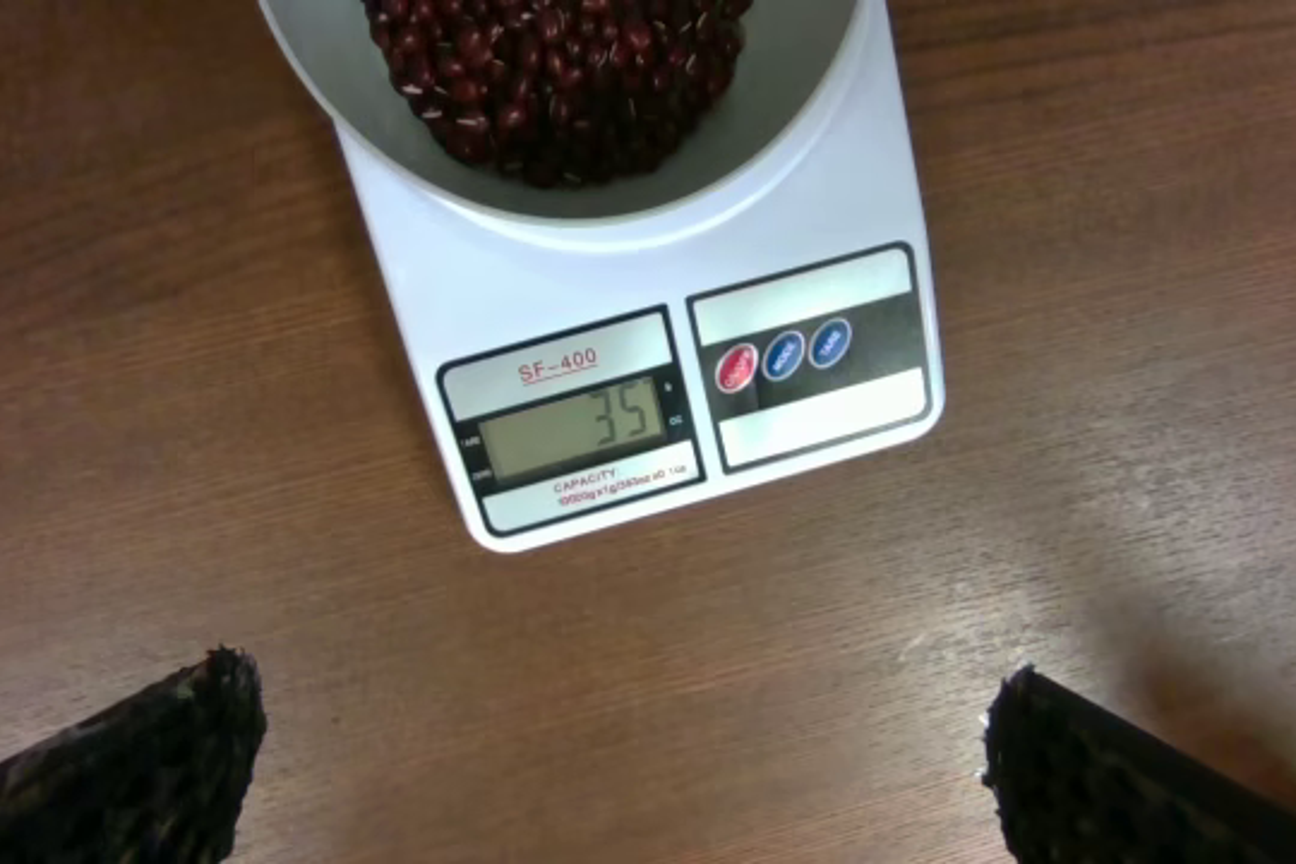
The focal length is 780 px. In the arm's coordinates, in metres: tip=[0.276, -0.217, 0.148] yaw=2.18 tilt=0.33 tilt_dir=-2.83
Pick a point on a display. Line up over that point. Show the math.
Display: at (598, 421)
Going straight down, the gripper lands at: (589, 480)
Gap right in the picture ≈ 0.003 m
Gap up in the picture ≈ 0.018 m
Picture right, in the arm's axes = (cos(yaw), sin(yaw)) = (cos(2.18), sin(2.18)) = (-0.572, 0.820)
Picture up, in the arm's axes = (-sin(yaw), cos(yaw)) = (-0.820, -0.572)
Move = gap right × picture right + gap up × picture up = 0.003 × (-0.572, 0.820) + 0.018 × (-0.820, -0.572) = (-0.016, -0.008) m
New position = tip + move = (0.276, -0.217) + (-0.016, -0.008) = (0.260, -0.225) m
Length of the move = √((-0.016)² + (-0.008)²) = 0.018 m
Lined up before the move (within 0.02 m)? 0.018 < 0.02, so yes
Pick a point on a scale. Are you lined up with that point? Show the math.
Scale: at (673, 356)
Going straight down, the gripper lands at: (589, 480)
Gap right in the picture ≈ 0.024 m
Gap up in the picture ≈ 0.037 m
Picture right, in the arm's axes = (cos(yaw), sin(yaw)) = (cos(2.18), sin(2.18)) = (-0.572, 0.820)
Picture up, in the arm's axes = (-sin(yaw), cos(yaw)) = (-0.820, -0.572)
Move = gap right × picture right + gap up × picture up = 0.024 × (-0.572, 0.820) + 0.037 × (-0.820, -0.572) = (-0.044, -0.001) m
New position = tip + move = (0.276, -0.217) + (-0.044, -0.001) = (0.232, -0.218) m
Length of the move = √((-0.044)² + (-0.001)²) = 0.044 m
Lined up (within 0.02 m)? 0.044 ≥ 0.02, so no
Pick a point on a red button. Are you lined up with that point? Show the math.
Red button: at (738, 368)
Going straight down, the gripper lands at: (589, 480)
Gap right in the picture ≈ 0.043 m
Gap up in the picture ≈ 0.033 m
Picture right, in the arm's axes = (cos(yaw), sin(yaw)) = (cos(2.18), sin(2.18)) = (-0.572, 0.820)
Picture up, in the arm's axes = (-sin(yaw), cos(yaw)) = (-0.820, -0.572)
Move = gap right × picture right + gap up × picture up = 0.043 × (-0.572, 0.820) + 0.033 × (-0.820, -0.572) = (-0.052, 0.016) m
New position = tip + move = (0.276, -0.217) + (-0.052, 0.016) = (0.224, -0.201) m
Length of the move = √((-0.052)² + 0.016²) = 0.054 m
Lined up (within 0.02 m)? 0.054 ≥ 0.02, so no
